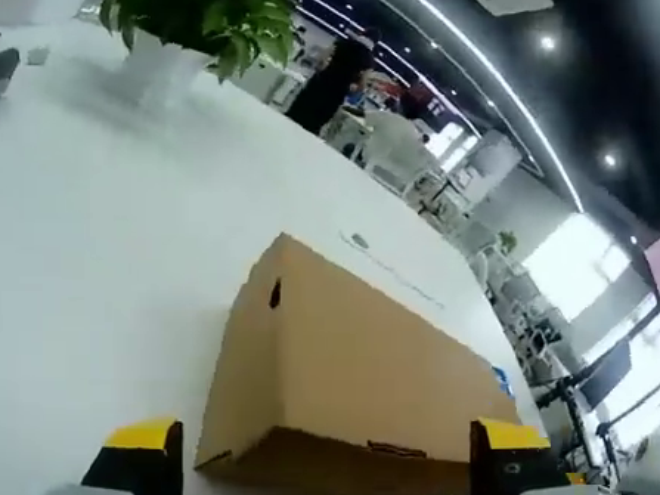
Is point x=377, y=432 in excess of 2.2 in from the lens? yes
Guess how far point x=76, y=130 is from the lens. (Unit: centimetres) 27.6 cm
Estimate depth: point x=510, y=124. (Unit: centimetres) 479.3 cm
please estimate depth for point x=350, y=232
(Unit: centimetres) 56.7 cm
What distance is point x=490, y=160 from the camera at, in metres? 3.323 m
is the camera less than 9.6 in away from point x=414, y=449 yes
